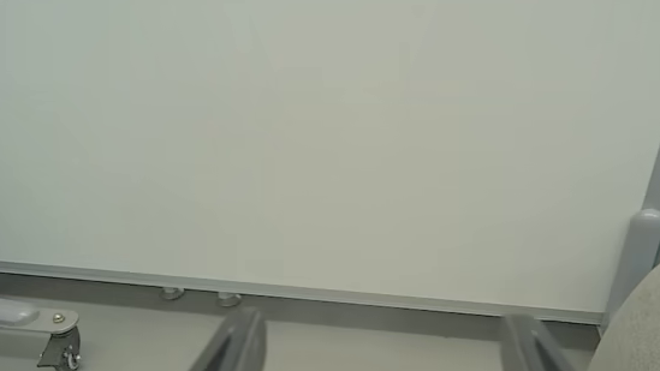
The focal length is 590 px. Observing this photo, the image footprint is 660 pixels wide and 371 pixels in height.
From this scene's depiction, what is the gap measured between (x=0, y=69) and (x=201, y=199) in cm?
30.1

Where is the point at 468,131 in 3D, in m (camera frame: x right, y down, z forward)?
(0.169, -0.065, 0.744)

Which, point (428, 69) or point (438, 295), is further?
point (438, 295)

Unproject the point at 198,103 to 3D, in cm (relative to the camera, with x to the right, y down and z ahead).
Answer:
(-16.5, -10.0, 79.9)

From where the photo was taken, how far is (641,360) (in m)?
0.41

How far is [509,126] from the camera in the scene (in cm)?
73.3

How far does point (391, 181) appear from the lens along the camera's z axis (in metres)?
0.79

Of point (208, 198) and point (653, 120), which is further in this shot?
point (208, 198)

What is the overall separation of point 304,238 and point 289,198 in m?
0.06

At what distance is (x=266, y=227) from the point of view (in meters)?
0.85

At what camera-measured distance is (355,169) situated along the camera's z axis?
2.597 ft

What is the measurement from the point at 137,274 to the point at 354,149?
401 millimetres

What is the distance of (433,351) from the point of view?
862 mm

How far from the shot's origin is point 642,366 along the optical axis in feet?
1.34

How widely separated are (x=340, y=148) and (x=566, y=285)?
14.23 inches

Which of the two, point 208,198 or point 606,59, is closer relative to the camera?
point 606,59

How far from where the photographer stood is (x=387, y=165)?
0.78 metres

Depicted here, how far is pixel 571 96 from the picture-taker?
2.320 ft

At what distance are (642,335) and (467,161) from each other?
363 millimetres

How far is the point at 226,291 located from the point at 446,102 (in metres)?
0.43

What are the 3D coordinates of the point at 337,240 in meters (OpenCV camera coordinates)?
(0.010, 0.076, 0.834)
